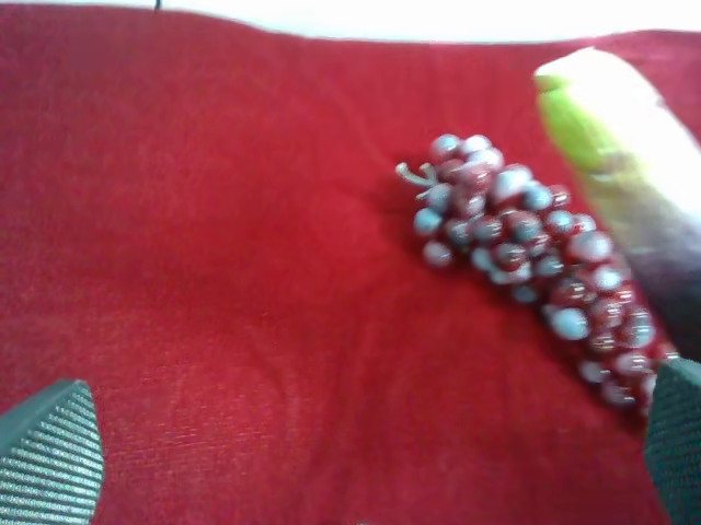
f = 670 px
Prompt: Tell me the distance from the viewpoint to the spot at pixel (609, 478).
1. 108 cm 2. 37 cm 3. 53 cm 4. 76 cm
Response: 2

Prompt: What's the z-distance of the spot at pixel (103, 440) from the camera?
1. 16 cm 2. 62 cm 3. 122 cm 4. 32 cm
Response: 4

Prompt: How far is the spot at pixel (174, 282) to the spot at pixel (524, 351)?
1. 45 cm 2. 10 cm 3. 21 cm
Response: 3

